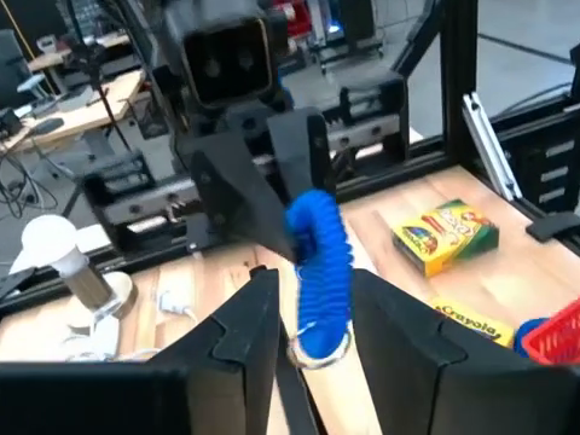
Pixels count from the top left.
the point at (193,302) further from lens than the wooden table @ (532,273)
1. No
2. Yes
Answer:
2
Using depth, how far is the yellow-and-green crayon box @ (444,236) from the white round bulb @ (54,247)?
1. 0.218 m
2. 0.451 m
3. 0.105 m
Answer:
2
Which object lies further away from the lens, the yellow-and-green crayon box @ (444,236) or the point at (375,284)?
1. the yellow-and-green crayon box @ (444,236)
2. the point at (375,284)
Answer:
1
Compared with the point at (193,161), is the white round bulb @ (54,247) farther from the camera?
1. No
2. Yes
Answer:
2
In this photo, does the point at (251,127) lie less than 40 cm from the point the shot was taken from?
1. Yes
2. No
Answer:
1
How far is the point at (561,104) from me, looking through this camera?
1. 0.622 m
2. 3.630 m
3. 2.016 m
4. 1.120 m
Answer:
1
